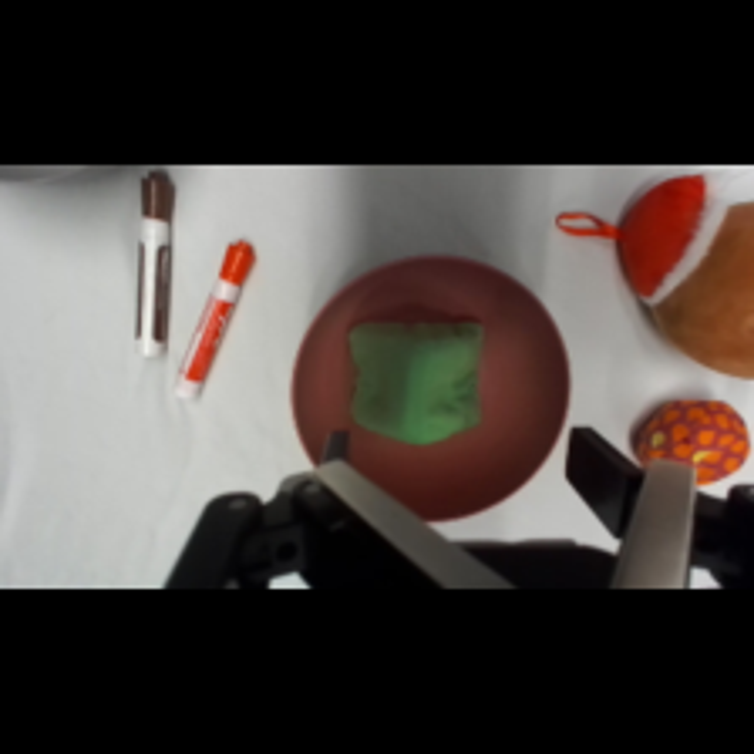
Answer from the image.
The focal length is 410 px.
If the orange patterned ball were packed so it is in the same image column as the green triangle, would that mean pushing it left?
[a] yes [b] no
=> a
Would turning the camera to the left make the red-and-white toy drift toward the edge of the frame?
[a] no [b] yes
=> b
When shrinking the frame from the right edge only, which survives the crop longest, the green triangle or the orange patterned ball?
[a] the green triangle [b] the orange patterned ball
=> a
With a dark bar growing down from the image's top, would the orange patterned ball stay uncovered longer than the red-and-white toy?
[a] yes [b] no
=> a
